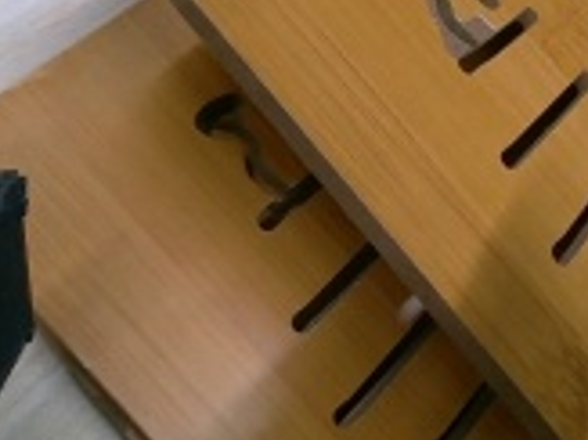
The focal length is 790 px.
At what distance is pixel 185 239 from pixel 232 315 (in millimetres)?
14

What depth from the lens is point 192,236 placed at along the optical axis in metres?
0.13

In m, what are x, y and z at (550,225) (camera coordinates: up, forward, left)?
(-0.001, 0.127, -0.041)

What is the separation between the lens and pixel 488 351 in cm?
11.3

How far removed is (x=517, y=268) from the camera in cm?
12.1

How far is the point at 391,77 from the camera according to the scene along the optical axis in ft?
0.40

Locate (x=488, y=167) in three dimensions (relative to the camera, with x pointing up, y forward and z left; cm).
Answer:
(0.8, 12.5, -3.1)

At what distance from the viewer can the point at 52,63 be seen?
0.412 ft

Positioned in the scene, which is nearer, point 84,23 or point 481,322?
point 481,322

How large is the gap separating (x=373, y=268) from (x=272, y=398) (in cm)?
2.9

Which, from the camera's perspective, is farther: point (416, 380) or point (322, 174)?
point (416, 380)

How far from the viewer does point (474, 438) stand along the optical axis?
0.442 ft

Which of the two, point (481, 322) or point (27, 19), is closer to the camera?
point (481, 322)

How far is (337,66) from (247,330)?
0.04 m

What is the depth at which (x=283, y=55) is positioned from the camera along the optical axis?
114 millimetres

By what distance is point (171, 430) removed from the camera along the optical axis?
0.12 meters

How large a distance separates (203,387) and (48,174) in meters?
0.04

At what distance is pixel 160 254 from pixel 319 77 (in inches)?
1.47

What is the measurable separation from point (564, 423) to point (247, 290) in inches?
2.01

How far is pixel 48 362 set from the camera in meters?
0.12

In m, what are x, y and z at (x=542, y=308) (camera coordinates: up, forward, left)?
(-0.013, 0.120, -0.037)
